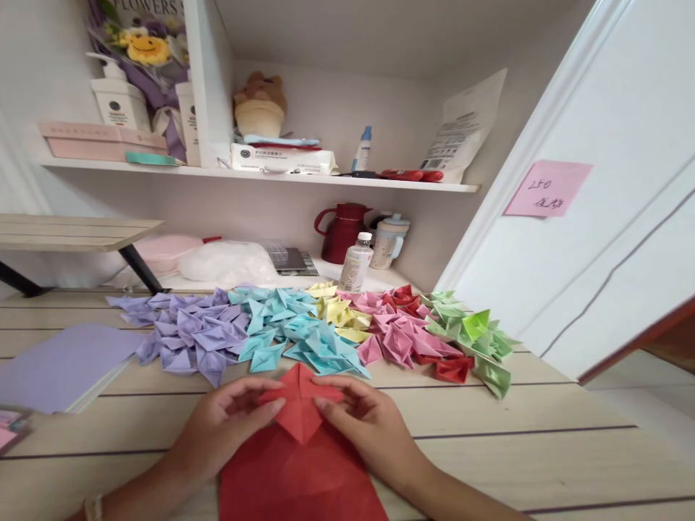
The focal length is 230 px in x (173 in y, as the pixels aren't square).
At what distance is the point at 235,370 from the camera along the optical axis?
305 mm

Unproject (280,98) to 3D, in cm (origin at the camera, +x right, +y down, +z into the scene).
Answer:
(-16.5, -53.4, 53.3)

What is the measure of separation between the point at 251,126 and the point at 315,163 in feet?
0.636

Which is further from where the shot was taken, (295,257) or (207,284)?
(295,257)

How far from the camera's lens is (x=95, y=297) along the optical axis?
0.409 metres

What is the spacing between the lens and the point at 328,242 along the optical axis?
0.800m

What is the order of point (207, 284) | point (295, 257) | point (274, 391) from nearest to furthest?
point (274, 391) < point (207, 284) < point (295, 257)

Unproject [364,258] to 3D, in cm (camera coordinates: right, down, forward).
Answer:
(3.8, -0.7, 56.9)

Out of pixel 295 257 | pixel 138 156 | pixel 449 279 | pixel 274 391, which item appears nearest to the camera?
pixel 274 391

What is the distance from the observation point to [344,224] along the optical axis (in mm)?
768

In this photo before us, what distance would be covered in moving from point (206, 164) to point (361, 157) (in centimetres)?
42.0

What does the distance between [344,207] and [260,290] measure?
477 mm

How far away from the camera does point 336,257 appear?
2.599 feet

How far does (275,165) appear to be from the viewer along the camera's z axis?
0.556m

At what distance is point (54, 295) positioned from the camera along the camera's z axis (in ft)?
1.263

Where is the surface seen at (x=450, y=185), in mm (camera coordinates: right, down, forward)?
(211, -212, 537)

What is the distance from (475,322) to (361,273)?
0.816 feet

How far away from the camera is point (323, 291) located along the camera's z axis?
507 mm

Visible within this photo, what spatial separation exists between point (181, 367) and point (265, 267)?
35.1cm

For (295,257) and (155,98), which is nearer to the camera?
(155,98)

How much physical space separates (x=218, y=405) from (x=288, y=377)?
81 millimetres

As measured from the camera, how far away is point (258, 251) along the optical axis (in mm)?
635
